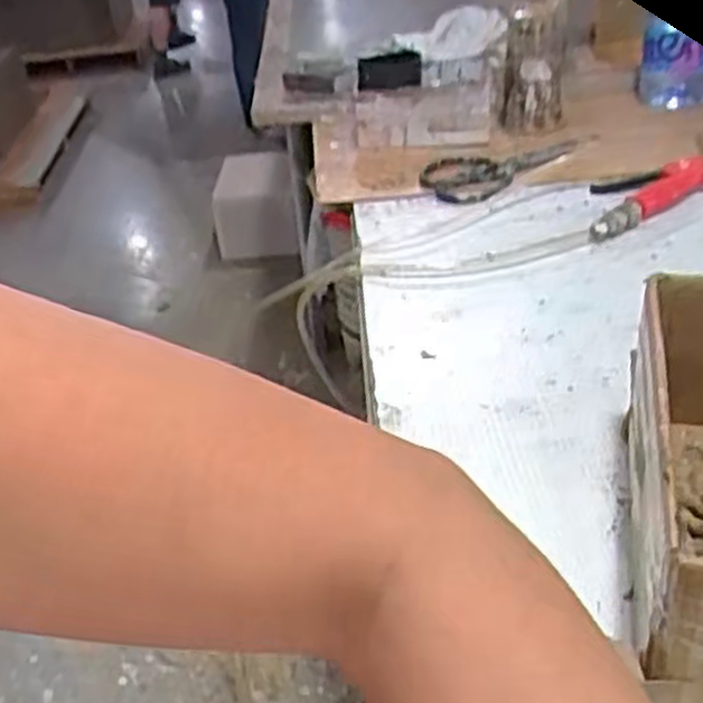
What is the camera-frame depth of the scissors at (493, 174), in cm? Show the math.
Edges: (427, 165), (594, 139)
True size parallel to the image plane ~ 19.7 cm
Apparent size = sqrt((594 - 427)**2 + (165 - 139)**2) = 169 px
Focal length ~ 870 px
Distance from the camera = focal length * true size / apparent size = 870 * 19.7 / 169 = 101.4 cm
